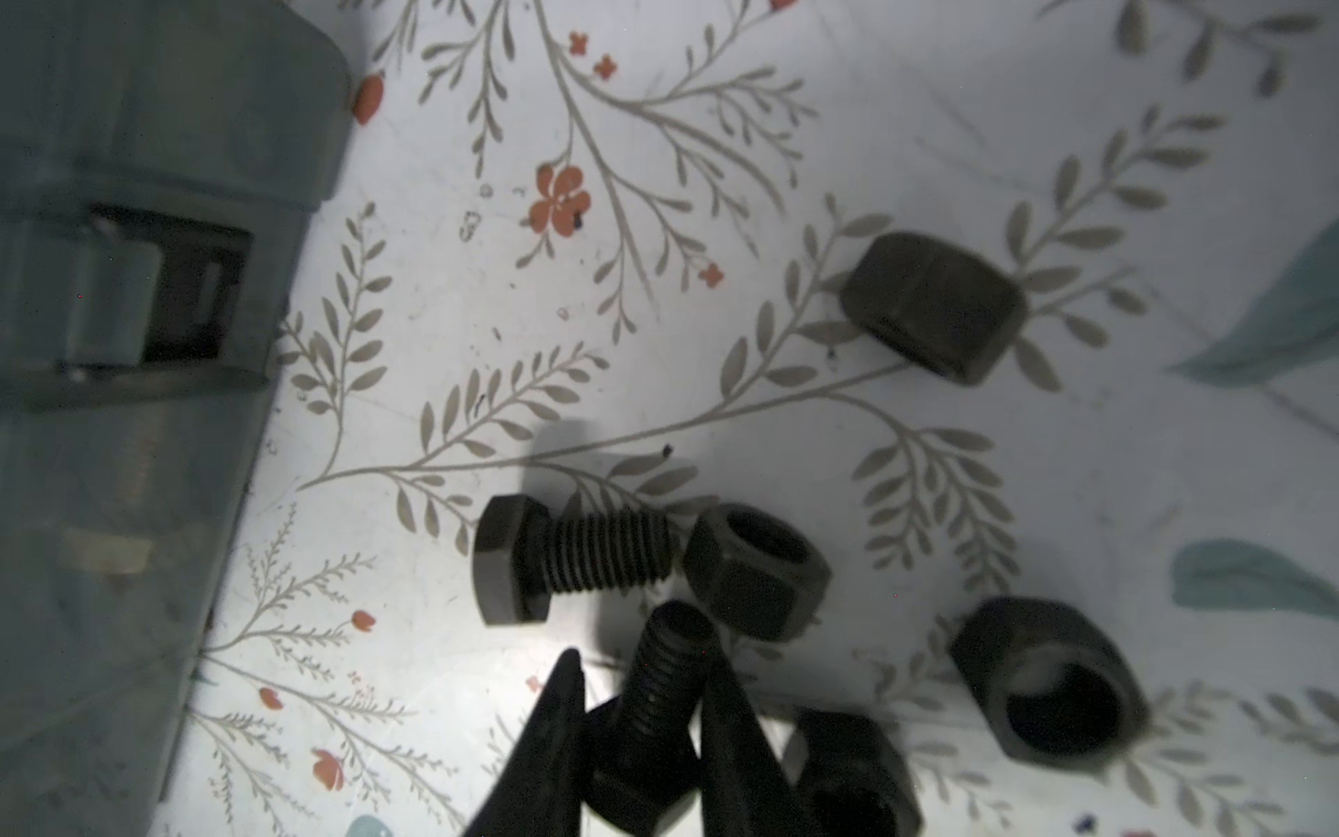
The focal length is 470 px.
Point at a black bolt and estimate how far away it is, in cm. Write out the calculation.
Position in the image: (537, 556)
Edges: (473, 559), (672, 559)
Apparent span = 672 - 473 = 199 px
True span ≈ 3.6 cm
Distance from the camera = focal length × true span / apparent span = 470 × 3.6 / 199 = 8.5 cm
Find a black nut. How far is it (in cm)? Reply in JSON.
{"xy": [1062, 695], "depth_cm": 7.7}
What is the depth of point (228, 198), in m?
0.085
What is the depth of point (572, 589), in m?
0.089
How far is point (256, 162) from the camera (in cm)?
8.6
